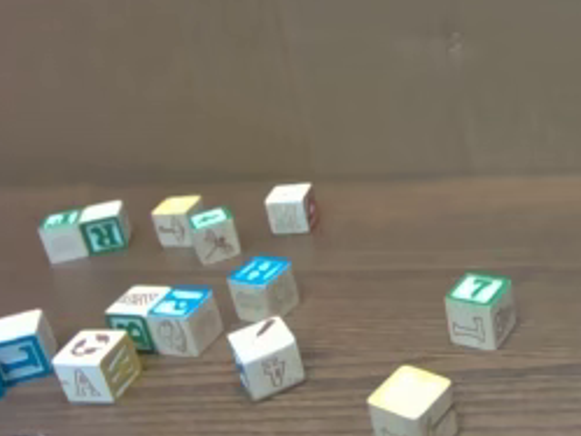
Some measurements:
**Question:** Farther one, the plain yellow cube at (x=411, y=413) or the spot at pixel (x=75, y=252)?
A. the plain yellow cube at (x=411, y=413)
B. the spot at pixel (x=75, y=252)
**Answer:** B.

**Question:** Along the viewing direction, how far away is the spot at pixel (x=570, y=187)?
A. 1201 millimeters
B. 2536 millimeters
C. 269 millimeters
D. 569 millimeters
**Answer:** D.

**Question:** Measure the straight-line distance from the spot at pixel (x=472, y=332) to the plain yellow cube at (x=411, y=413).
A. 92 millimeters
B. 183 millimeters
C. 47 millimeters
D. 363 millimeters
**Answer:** A.

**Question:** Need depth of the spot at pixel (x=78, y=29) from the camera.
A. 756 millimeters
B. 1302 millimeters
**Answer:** A.

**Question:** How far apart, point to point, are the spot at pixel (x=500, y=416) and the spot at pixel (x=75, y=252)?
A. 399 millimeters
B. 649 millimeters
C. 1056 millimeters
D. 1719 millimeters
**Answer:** A.

